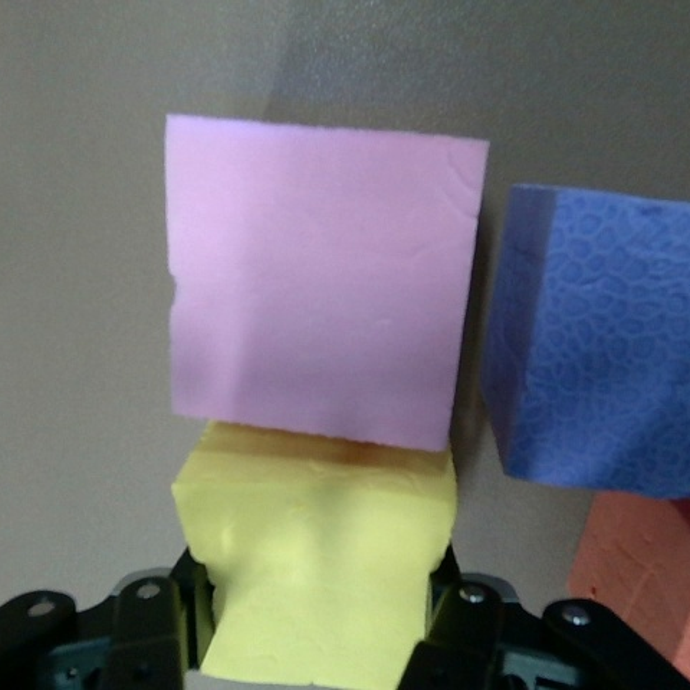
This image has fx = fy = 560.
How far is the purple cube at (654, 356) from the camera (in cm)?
11.0
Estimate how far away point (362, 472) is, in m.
0.121
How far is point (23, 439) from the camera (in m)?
0.197
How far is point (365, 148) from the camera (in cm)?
10.1
